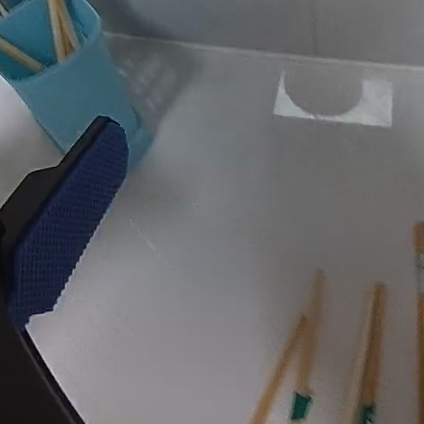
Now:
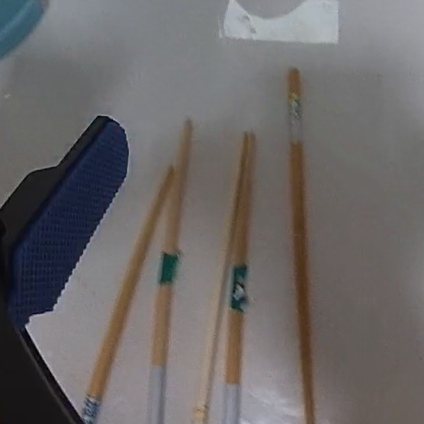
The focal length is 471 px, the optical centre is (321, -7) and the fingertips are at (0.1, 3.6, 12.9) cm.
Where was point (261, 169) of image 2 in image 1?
[390, 317]
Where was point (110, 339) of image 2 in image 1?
out of view
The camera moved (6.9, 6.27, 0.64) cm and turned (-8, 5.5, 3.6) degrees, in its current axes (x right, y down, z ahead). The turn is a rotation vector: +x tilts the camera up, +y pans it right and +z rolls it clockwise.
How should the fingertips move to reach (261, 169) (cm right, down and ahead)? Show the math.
Same point in image 1: (390, 317)
Lens distortion: too large to triangulate
Estimated depth ≈ 27.6 cm
Right of the camera ≈ -3.7 cm
Down from the camera ≈ 10.9 cm
From the fingertips = (right, down, depth) - fingertips = (-3.7, 10.9, 27.6) - (0.1, 3.6, 12.9) = (-3.8, 7.3, 14.7) cm
Would closing now pinch that exact spot? no
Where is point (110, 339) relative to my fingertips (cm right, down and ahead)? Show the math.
Same point in image 1: out of view, so can't triangulate
Estimated depth ≈ 19.4 cm
Right of the camera ≈ -12.0 cm
Down from the camera ≈ 19.7 cm
From the fingertips = (right, down, depth) - fingertips = (-12.0, 19.7, 19.4) - (0.1, 3.6, 12.9) = (-12.1, 16.1, 6.5) cm
Would closing now pinch that exact spot? no
